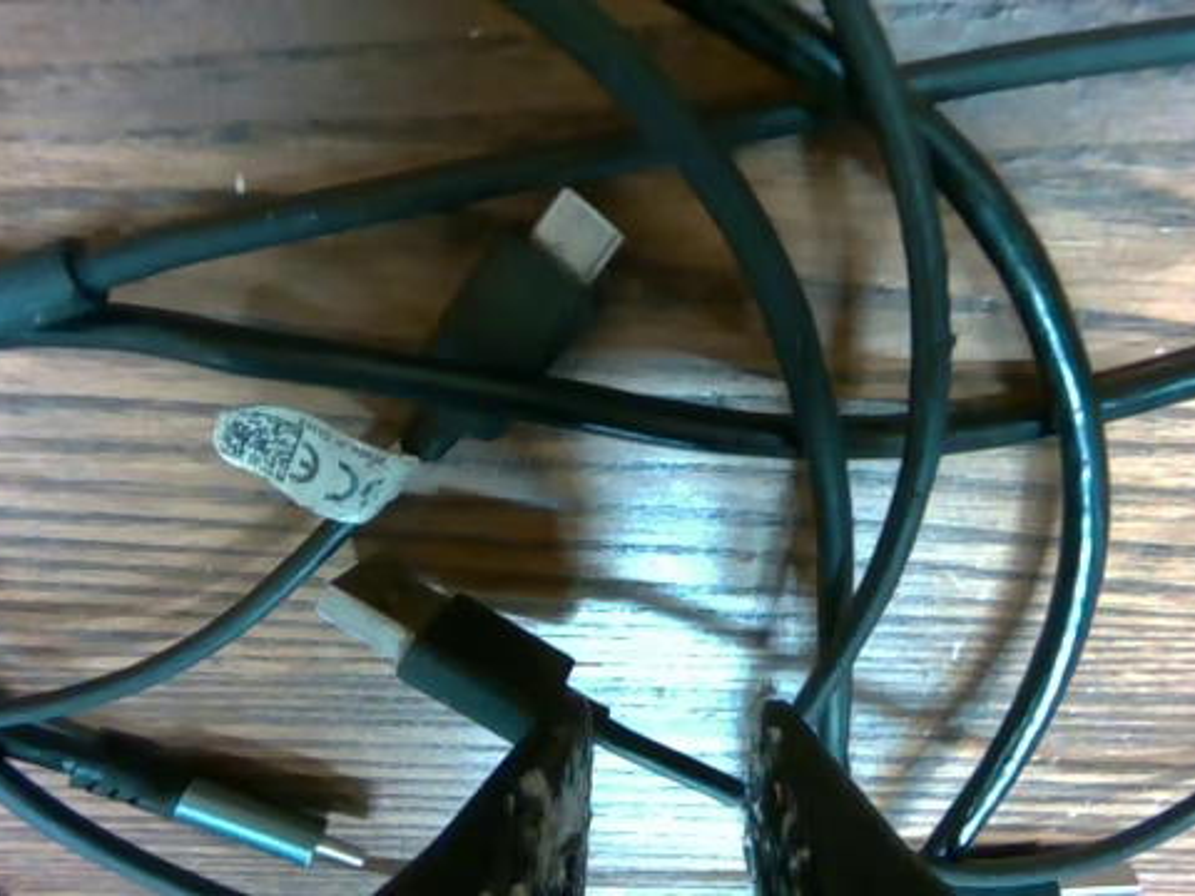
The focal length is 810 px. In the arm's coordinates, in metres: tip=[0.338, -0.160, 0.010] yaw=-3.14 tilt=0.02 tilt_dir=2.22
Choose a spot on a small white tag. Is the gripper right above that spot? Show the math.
Small white tag: at (342, 476)
Going straight down, the gripper lands at: (671, 638)
Offset right in the image ≈ -0.035 m
Offset up in the image ≈ 0.032 m
Image right, in the arm's axes = (cos(yaw), sin(yaw)) = (cos(-3.14), sin(-3.14)) = (-1.000, -0.002)
Image up, in the arm's axes = (-sin(yaw), cos(yaw)) = (0.002, -1.000)
Move = offset right × image right + offset up × image up = -0.035 × (-1.000, -0.002) + 0.032 × (0.002, -1.000) = (0.035, -0.032) m
Target = tip + move = (0.338, -0.160) + (0.035, -0.032) = (0.373, -0.192) m
Distance to move = √(0.035² + (-0.032)²) = 0.047 m
Lined up (within 0.02 m)? 0.047 ≥ 0.02, so no
